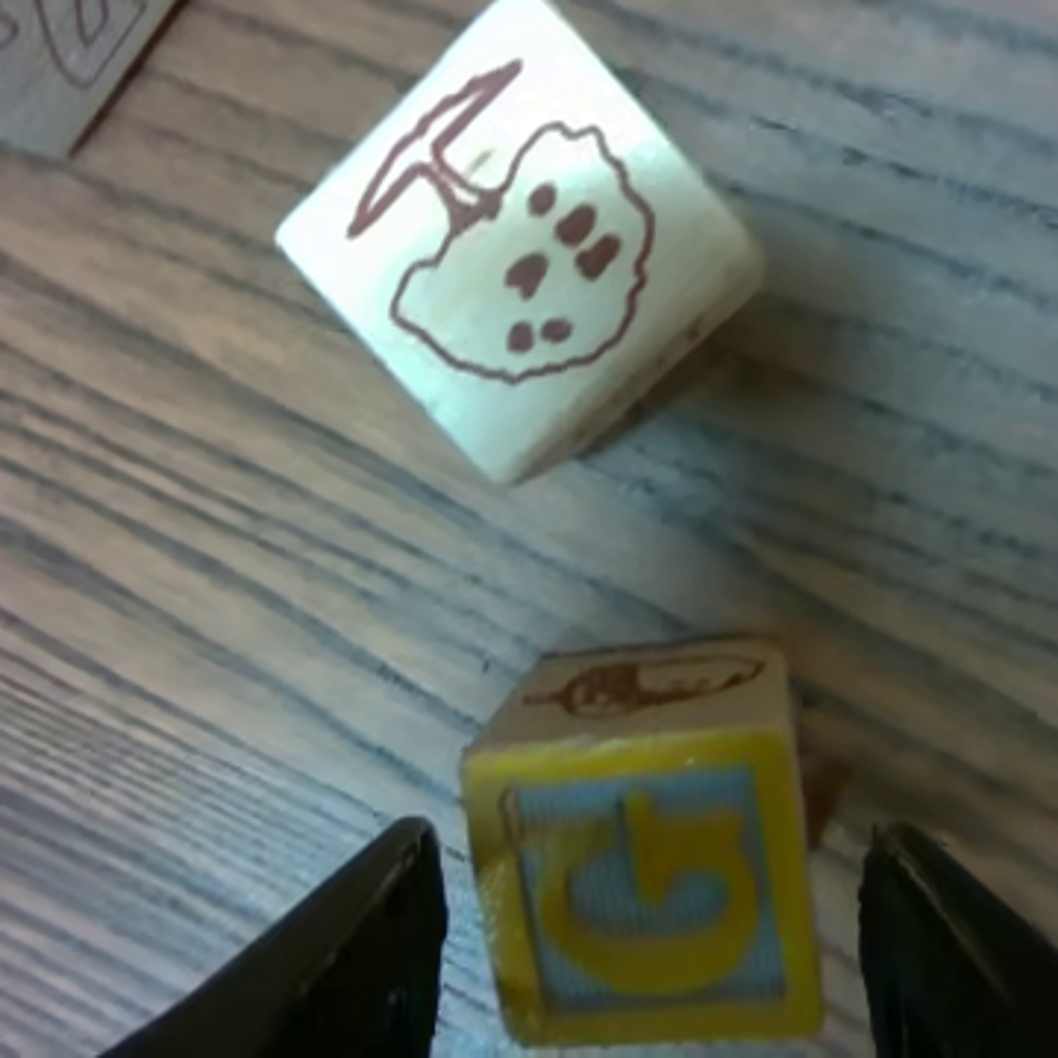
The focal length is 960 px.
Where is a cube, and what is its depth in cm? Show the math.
Location: (527, 254)
Opposite edges: (386, 364), (654, 120)
Apparent size = √((654 − 386)² + (364 − 120)²) = 362 px
True size ≈ 3.0 cm
Distance from the camera = focal length × true size ÷ apparent size = 960 × 3.0 ÷ 362 = 8.0 cm
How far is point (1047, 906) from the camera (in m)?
0.111
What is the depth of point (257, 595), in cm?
11.8
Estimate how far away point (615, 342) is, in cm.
7.9
